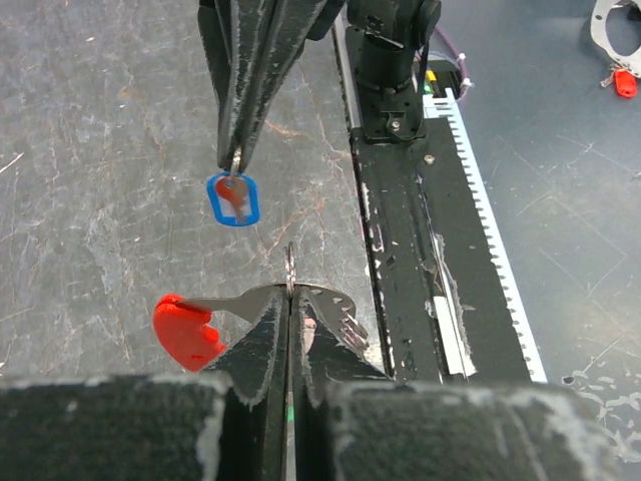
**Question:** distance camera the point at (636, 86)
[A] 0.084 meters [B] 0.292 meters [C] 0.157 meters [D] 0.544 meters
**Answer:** D

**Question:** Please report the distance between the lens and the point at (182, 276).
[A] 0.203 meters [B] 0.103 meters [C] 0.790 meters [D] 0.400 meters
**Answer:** D

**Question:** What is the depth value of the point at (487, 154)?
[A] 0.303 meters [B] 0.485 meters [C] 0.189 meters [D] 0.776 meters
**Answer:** B

